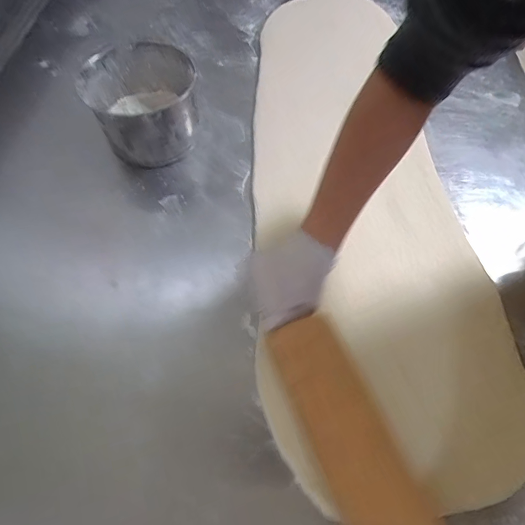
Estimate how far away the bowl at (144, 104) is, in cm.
60.7
